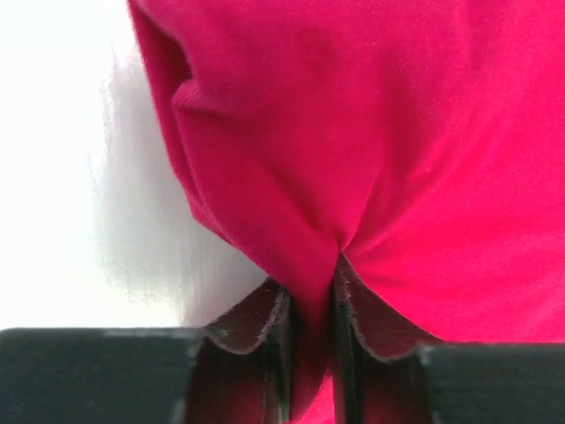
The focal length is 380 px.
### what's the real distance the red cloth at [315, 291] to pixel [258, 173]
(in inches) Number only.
1.6

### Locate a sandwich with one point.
No sandwich in view.

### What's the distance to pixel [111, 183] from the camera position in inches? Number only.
4.6

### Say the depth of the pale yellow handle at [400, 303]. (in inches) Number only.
Pale yellow handle not visible.

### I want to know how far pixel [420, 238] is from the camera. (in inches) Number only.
5.9

